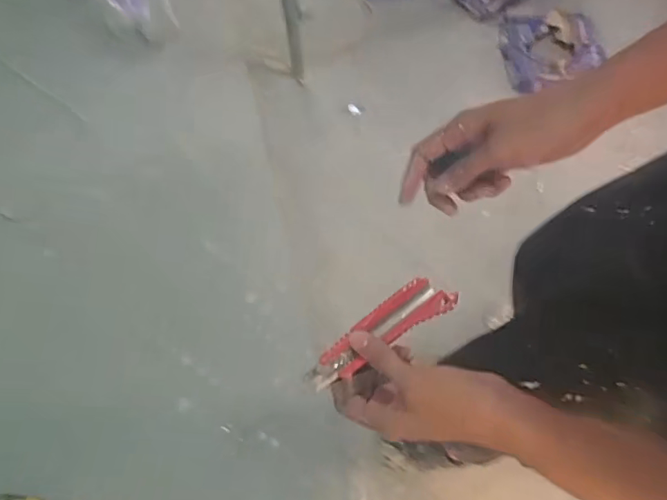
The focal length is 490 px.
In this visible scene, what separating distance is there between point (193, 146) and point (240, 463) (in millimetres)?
932

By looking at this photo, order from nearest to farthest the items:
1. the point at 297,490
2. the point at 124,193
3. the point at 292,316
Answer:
1. the point at 297,490
2. the point at 292,316
3. the point at 124,193

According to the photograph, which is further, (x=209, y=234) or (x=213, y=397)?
(x=209, y=234)

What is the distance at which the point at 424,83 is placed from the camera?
1.609 meters

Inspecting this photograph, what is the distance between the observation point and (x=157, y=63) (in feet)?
4.957

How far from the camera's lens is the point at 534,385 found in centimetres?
56.9

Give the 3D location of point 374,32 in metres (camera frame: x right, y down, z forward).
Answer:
(0.125, -0.668, 1.492)

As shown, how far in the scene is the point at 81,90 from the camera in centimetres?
149.3

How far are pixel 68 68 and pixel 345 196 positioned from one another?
3.047ft

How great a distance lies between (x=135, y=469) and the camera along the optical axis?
1.161m

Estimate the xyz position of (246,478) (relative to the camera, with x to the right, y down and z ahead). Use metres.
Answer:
(-0.206, 0.539, 1.149)

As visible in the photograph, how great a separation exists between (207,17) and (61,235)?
0.779 m

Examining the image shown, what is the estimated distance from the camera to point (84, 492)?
1140 millimetres

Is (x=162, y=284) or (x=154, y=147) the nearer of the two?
(x=162, y=284)

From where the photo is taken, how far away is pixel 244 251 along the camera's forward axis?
1361mm

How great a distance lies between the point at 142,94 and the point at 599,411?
1489mm

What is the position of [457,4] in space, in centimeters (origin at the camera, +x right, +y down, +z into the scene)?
(38.9, -76.8, 152.2)

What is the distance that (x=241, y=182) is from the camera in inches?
58.14

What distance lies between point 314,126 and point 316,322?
61.2cm

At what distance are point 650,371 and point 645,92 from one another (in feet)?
0.867

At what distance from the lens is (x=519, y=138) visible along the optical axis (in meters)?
0.382

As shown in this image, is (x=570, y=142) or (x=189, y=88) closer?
(x=570, y=142)

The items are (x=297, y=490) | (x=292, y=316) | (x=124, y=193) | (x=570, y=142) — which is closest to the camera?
(x=570, y=142)
